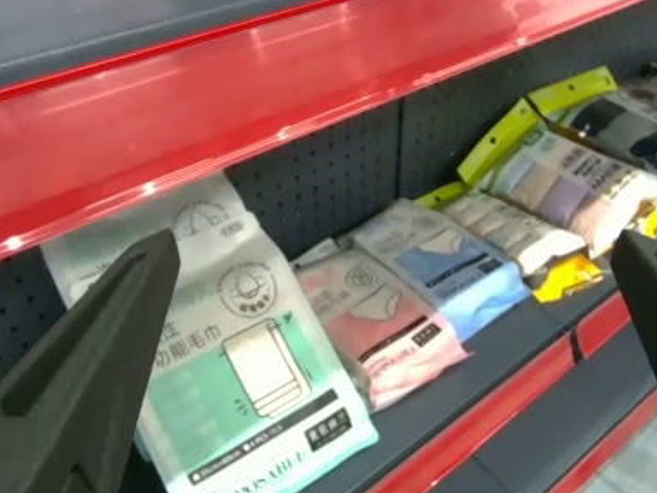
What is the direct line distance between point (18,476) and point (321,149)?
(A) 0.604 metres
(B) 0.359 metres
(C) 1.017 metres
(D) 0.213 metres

(A) 0.604 metres

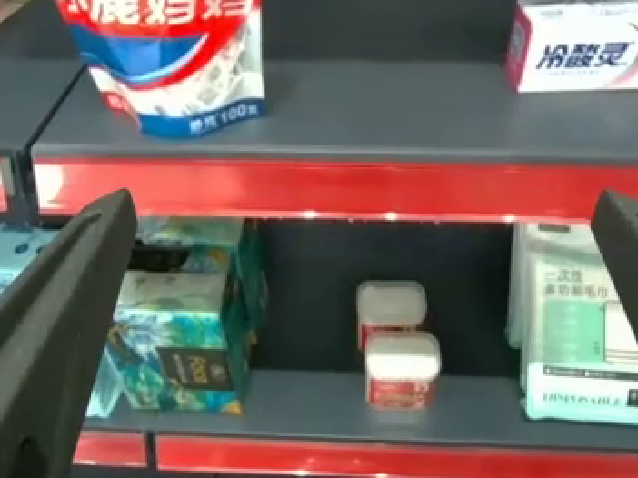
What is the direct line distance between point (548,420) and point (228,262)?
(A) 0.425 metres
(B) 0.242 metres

(A) 0.425 metres

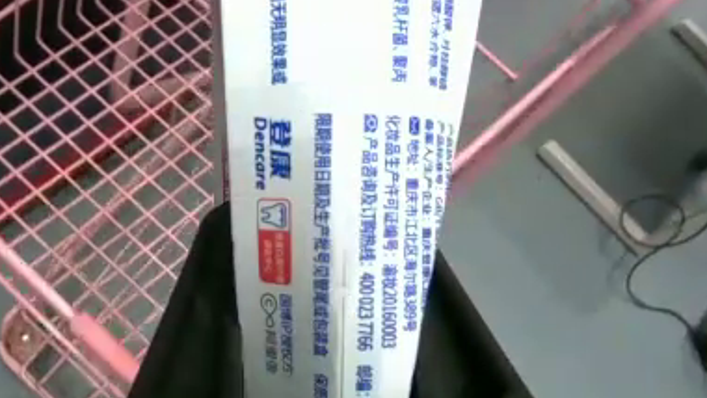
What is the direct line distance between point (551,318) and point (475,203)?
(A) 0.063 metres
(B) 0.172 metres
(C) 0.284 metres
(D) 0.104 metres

(C) 0.284 metres

